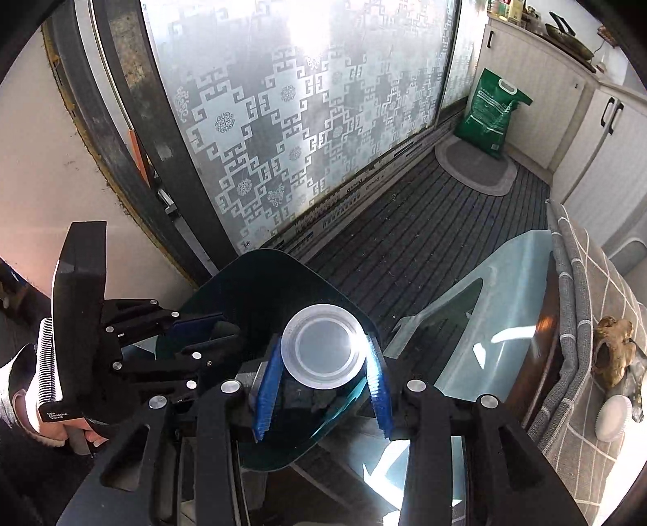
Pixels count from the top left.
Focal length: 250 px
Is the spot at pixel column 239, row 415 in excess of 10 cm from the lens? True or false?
false
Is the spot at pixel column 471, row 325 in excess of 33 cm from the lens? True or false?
false
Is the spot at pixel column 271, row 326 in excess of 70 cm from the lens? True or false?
false
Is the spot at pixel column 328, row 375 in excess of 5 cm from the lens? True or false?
true
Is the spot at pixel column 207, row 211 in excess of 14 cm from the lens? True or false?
true
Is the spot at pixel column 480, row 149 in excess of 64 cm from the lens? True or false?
true
